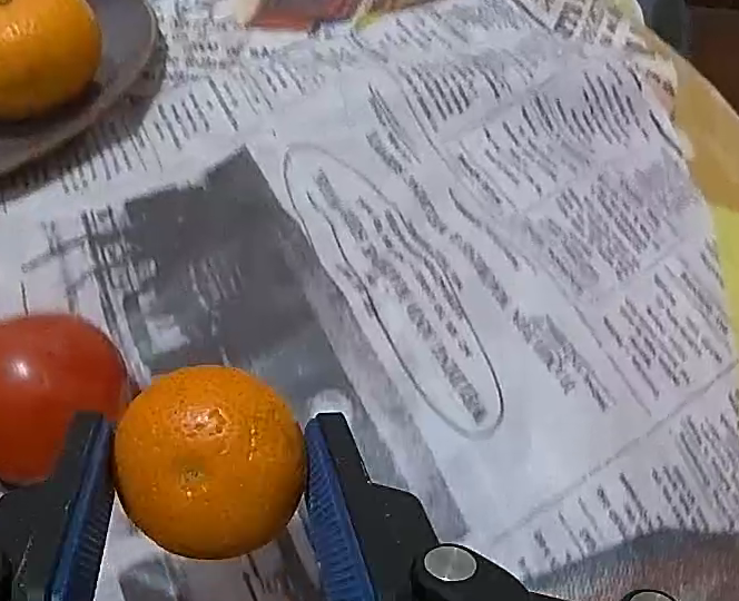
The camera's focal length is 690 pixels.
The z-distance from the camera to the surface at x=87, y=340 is 16.9 centimetres.
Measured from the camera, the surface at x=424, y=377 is 20.1 centimetres away.
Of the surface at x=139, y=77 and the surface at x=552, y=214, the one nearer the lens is the surface at x=552, y=214.
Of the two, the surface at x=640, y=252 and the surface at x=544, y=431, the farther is the surface at x=640, y=252.
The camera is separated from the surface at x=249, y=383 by 11.1 centimetres.
